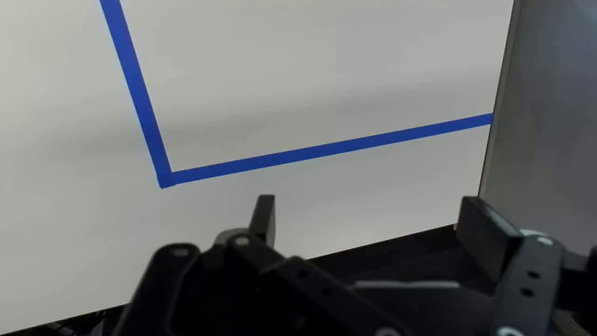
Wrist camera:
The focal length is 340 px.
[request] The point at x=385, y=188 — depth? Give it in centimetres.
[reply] 68.5
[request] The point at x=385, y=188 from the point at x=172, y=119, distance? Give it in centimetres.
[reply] 41.7
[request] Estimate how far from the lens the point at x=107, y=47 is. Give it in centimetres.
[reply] 46.4
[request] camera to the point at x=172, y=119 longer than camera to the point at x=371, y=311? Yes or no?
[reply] Yes
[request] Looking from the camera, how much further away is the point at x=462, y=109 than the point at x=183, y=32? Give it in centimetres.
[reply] 16.0
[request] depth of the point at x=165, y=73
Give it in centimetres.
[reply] 49.5
